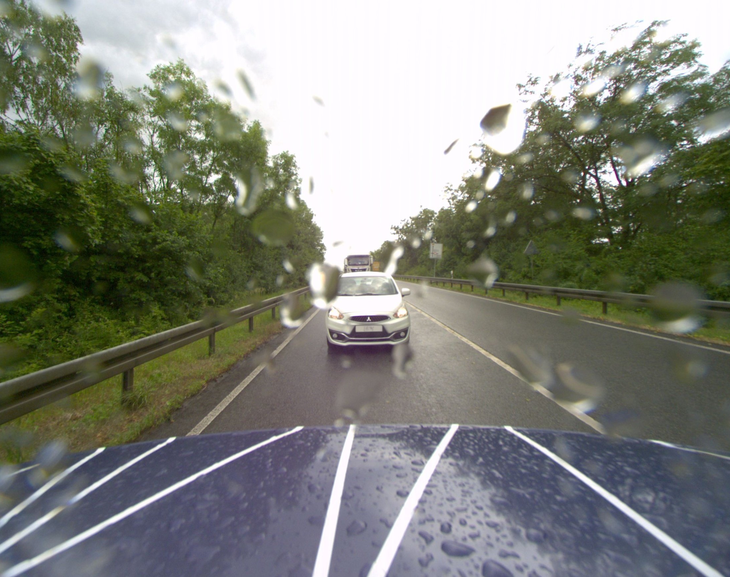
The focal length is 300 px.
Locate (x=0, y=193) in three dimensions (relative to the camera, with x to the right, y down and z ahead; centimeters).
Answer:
(-578, -151, 448)

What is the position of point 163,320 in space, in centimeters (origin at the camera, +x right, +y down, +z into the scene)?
(-608, 94, 890)

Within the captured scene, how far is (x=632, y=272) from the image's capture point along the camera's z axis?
1121 cm

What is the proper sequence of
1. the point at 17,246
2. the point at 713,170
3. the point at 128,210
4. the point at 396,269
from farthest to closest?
the point at 396,269 → the point at 713,170 → the point at 128,210 → the point at 17,246

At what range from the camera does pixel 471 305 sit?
1315 centimetres

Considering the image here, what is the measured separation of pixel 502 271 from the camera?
19.8 m

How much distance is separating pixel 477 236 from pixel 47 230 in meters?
27.7

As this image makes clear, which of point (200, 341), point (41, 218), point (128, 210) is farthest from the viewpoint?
point (128, 210)

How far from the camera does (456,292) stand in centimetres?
1963

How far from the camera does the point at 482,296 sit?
1627 cm

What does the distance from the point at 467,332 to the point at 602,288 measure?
7.75 m

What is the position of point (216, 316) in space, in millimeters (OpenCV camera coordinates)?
(-5305, 988, 10580)

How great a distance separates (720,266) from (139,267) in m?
15.4

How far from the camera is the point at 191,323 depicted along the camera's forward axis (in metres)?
9.57

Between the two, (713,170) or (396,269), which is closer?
(713,170)

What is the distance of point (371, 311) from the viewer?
5.61 meters

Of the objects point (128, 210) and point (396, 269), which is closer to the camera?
point (128, 210)

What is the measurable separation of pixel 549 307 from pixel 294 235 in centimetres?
2453

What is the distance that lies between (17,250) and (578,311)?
15.4m

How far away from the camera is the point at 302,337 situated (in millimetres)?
7725

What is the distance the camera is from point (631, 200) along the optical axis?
14682 millimetres

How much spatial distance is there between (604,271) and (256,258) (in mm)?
17082

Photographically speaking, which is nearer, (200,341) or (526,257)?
(200,341)
